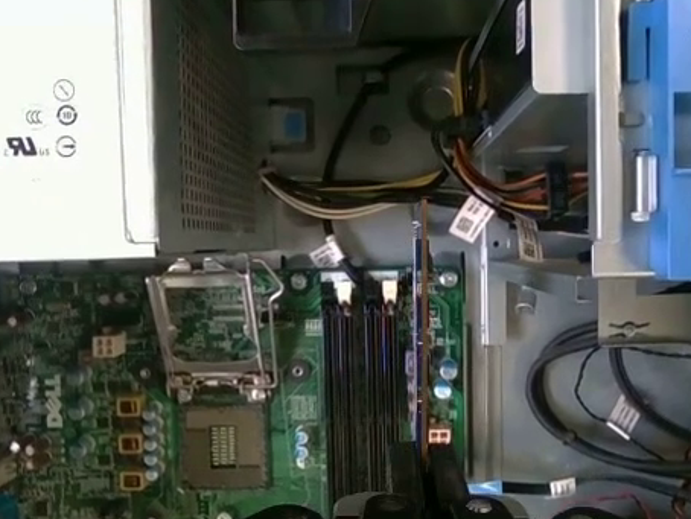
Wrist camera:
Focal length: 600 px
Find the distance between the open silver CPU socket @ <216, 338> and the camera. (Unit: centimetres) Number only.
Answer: 29.6
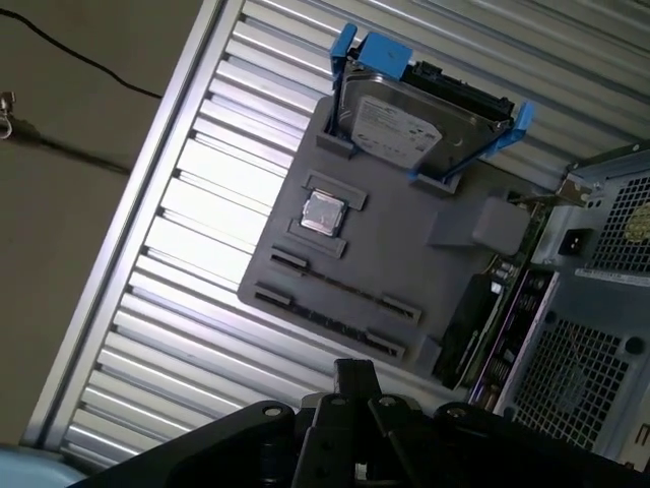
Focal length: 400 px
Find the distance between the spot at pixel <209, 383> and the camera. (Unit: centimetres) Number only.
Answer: 37.8
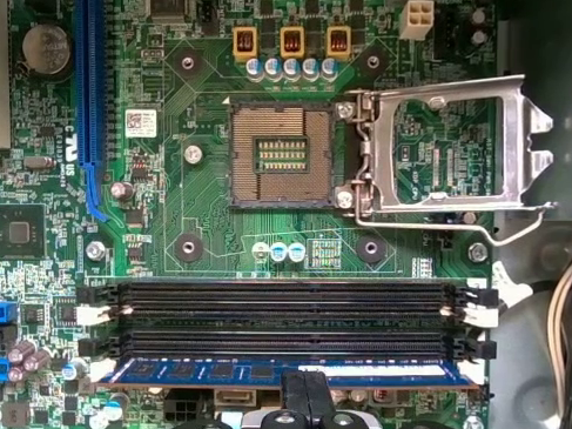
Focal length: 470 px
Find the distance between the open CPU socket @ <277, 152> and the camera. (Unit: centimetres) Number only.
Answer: 19.1
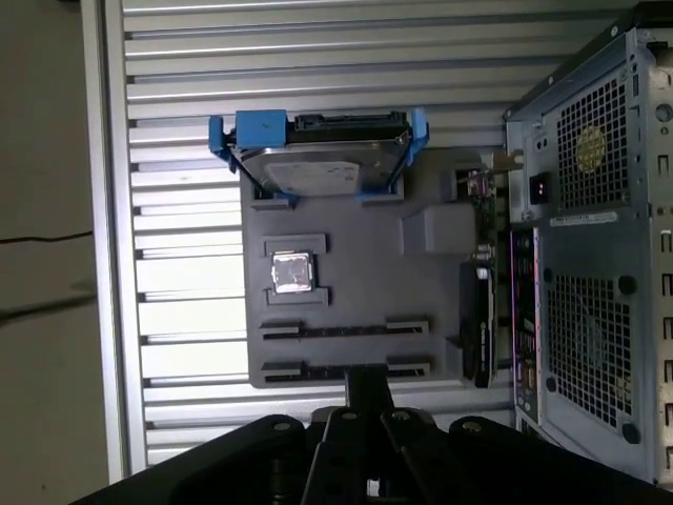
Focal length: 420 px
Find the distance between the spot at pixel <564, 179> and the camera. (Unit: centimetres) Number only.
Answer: 30.7
